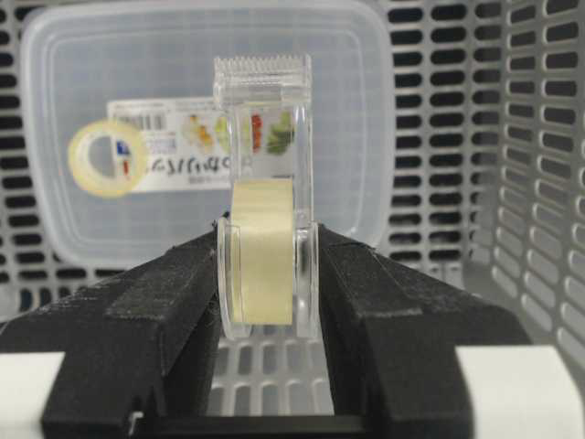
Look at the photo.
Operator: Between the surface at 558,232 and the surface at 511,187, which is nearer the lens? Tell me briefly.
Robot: The surface at 558,232.
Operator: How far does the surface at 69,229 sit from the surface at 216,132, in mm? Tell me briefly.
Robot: Around 105 millimetres.
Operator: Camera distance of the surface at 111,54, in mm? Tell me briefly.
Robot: It's roughly 322 millimetres from the lens.
